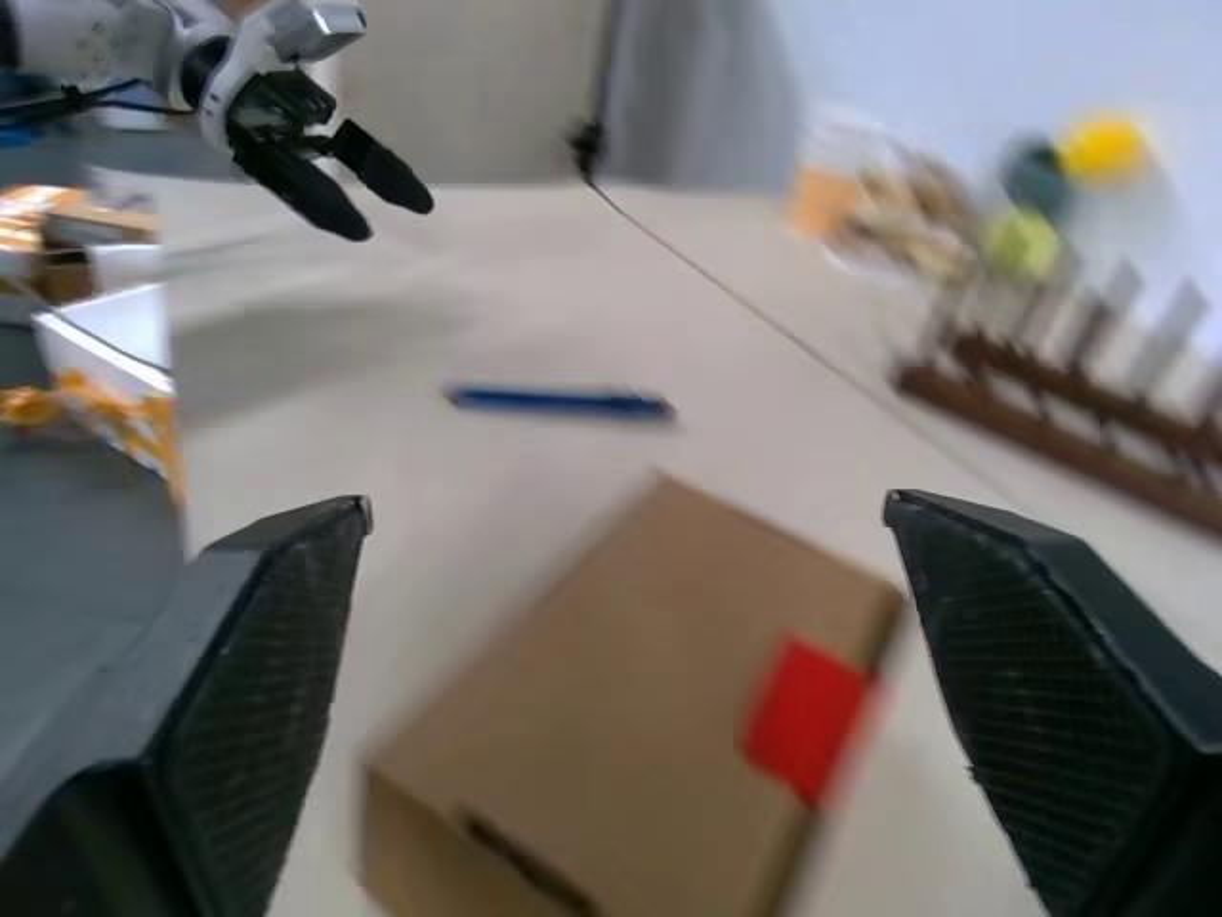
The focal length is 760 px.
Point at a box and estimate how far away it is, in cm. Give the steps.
Pixel: (579, 778)
Opposite edges: (470, 666), (813, 829)
Apparent span = √((813 - 470)² + (829 - 666)²) = 380 px
Real span ≈ 8.9 cm
Depth = focal length · real span / apparent span = 760 · 8.9 / 380 = 17.8 cm
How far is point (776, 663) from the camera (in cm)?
20.3
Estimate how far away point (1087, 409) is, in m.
0.50
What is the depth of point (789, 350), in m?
0.52
